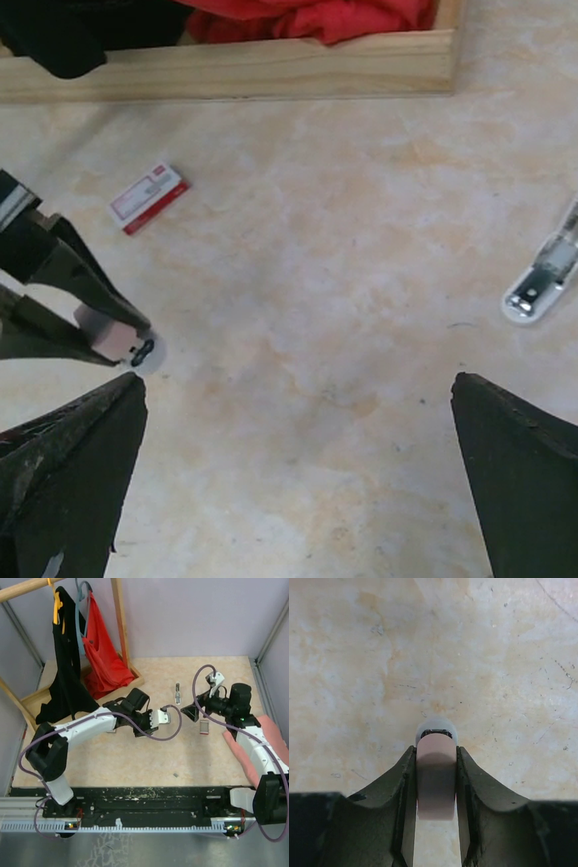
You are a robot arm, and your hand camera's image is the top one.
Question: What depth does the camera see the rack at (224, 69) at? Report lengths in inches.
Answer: 18.1

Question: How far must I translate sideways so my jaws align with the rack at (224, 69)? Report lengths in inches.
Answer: left 3.0

